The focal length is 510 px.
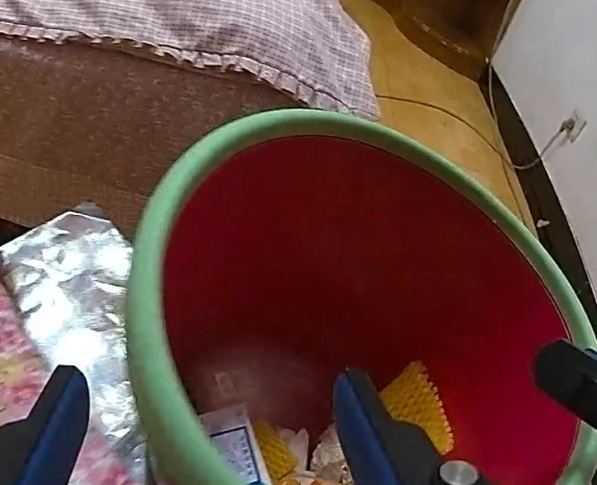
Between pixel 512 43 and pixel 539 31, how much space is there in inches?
7.99

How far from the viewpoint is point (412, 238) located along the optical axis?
0.332 meters

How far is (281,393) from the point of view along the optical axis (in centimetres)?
41.2

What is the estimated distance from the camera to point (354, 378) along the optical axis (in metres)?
0.112

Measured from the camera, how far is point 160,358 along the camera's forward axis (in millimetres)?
170

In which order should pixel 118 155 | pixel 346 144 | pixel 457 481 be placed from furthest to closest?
1. pixel 118 155
2. pixel 346 144
3. pixel 457 481

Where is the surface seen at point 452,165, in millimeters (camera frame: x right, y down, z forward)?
(96, -47, 305)

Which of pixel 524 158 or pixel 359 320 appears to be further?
pixel 524 158

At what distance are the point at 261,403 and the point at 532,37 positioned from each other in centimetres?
187.0

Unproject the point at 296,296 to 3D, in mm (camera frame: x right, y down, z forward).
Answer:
(-1, 38, 367)

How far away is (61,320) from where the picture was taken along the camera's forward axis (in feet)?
1.369

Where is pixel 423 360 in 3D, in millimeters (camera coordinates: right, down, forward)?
(96, 88, 373)

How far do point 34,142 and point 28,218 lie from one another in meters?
0.131

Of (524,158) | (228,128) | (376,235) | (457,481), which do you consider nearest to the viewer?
(457,481)

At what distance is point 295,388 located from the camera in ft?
1.380

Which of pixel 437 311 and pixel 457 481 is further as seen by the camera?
pixel 437 311

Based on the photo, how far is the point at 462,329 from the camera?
1.108 ft

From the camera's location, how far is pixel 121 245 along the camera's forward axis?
47.6cm

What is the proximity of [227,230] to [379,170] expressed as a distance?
101 millimetres

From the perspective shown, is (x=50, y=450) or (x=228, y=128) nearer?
(x=50, y=450)

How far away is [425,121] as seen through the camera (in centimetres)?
169.9

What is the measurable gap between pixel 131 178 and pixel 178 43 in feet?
0.602

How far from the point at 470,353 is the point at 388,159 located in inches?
5.65
